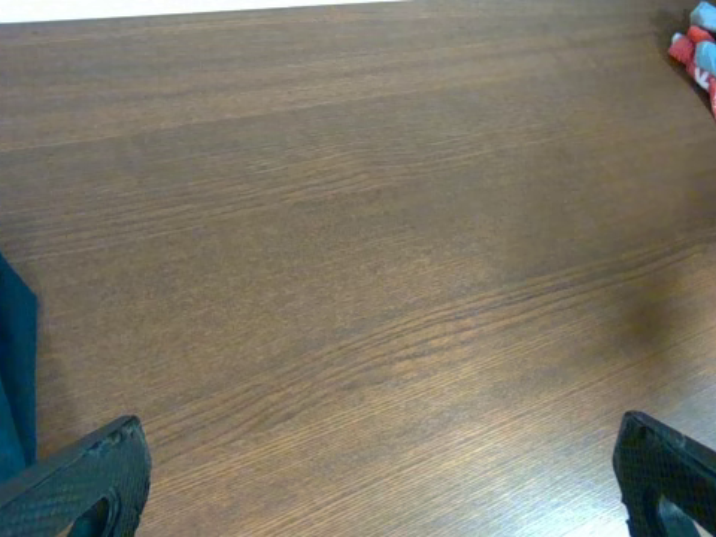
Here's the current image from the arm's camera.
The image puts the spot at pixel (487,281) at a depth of 431 millimetres.
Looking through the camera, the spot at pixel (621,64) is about 631 millimetres away.
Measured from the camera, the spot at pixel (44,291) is 353 millimetres away.
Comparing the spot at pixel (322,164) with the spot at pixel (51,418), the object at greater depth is the spot at pixel (322,164).
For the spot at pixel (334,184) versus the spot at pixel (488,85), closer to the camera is the spot at pixel (334,184).
